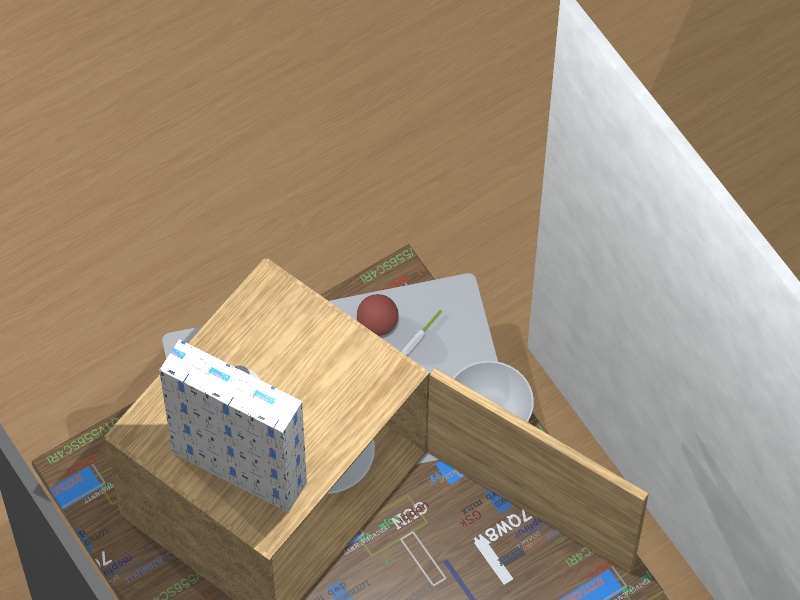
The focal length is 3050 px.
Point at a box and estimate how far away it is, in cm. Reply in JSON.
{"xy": [234, 425], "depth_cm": 423.9}
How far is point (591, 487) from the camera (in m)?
4.508
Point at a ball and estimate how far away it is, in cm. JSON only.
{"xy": [378, 314], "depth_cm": 482.0}
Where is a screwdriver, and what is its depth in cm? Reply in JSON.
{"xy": [417, 337], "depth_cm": 485.7}
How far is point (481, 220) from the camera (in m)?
5.782
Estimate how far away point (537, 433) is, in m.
4.481
